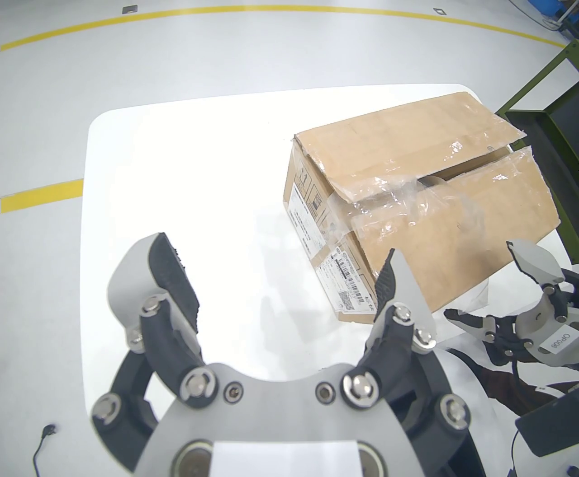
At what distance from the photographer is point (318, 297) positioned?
1.159 feet

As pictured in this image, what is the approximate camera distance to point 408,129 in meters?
0.27

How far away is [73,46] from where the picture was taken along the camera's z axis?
1.33 meters

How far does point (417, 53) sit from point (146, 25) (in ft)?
7.18

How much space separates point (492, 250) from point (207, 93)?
1.57m

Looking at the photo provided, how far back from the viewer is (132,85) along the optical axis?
4.110ft

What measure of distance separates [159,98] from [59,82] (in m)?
0.70

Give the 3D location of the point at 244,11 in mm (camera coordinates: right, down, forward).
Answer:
(-295, -1878, 1625)

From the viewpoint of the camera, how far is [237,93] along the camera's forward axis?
1318 millimetres

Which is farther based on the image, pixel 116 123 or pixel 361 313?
pixel 116 123

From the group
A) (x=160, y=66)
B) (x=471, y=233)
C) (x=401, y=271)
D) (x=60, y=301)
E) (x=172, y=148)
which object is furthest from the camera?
(x=160, y=66)

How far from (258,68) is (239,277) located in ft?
5.35

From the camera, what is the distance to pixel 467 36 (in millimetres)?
1966

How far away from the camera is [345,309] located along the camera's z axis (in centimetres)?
29.7

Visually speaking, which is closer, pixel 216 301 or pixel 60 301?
pixel 216 301

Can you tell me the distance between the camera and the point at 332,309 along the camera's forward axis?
0.35 m

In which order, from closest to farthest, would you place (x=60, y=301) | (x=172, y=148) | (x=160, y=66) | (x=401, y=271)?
(x=401, y=271), (x=172, y=148), (x=60, y=301), (x=160, y=66)

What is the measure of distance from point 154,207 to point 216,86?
1329mm

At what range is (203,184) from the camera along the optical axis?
404 mm

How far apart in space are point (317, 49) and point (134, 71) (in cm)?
130.5

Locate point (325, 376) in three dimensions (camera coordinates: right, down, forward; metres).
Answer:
(0.013, 0.039, 0.061)

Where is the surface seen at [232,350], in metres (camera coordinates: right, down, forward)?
(-0.072, 0.164, 0.317)

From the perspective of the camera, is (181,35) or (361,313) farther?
(181,35)
